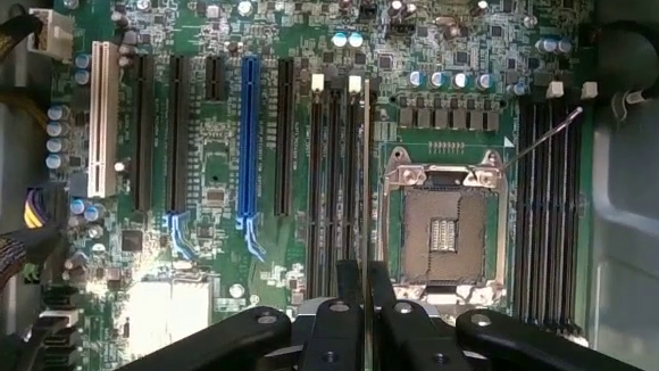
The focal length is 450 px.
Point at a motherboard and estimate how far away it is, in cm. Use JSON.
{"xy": [251, 138], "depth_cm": 25.4}
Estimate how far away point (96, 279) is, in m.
0.259
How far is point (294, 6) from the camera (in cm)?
26.4
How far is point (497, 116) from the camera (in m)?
0.261
